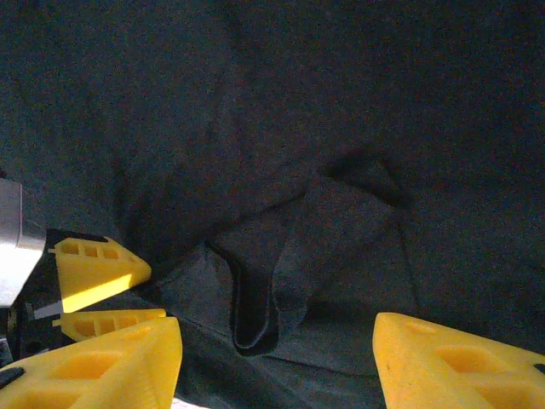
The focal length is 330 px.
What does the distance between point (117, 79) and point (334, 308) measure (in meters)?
0.206

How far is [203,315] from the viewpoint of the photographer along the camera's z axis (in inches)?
8.21

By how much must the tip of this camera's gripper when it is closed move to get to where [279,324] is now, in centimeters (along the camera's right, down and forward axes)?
(0.2, 2.1, 6.3)

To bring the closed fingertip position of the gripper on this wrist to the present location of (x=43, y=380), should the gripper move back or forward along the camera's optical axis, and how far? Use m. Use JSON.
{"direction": "back", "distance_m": 0.033}

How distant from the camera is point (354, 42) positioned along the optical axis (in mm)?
148

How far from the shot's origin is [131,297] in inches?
9.30

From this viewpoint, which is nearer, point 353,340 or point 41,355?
point 41,355

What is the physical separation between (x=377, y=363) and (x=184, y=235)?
16.2 centimetres

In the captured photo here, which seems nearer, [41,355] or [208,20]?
[41,355]

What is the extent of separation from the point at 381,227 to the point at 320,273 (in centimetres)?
3.7

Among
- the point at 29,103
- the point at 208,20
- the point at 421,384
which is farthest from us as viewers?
the point at 29,103

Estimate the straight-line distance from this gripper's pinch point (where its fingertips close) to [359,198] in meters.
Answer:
0.076

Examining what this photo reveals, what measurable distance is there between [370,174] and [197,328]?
0.522 ft

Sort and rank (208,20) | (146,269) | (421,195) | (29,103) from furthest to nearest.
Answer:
(29,103)
(146,269)
(208,20)
(421,195)

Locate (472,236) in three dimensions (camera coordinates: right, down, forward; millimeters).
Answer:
(85, 14, 142)

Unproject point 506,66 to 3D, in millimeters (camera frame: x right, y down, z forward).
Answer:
(88, -52, 124)

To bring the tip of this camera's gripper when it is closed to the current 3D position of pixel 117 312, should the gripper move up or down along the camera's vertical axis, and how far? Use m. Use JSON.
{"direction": "down", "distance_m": 0.026}

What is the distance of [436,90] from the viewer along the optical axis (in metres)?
0.137

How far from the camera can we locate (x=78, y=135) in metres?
0.261

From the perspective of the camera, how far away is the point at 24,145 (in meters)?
0.306

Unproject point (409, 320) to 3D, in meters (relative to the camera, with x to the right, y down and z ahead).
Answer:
(0.035, 0.030, 0.084)

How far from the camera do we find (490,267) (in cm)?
14.0

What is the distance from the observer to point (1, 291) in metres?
0.147

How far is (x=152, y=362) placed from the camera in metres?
0.075

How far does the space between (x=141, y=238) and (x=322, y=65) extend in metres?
0.178

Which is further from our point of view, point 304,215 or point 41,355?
point 304,215

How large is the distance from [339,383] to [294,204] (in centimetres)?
9.5
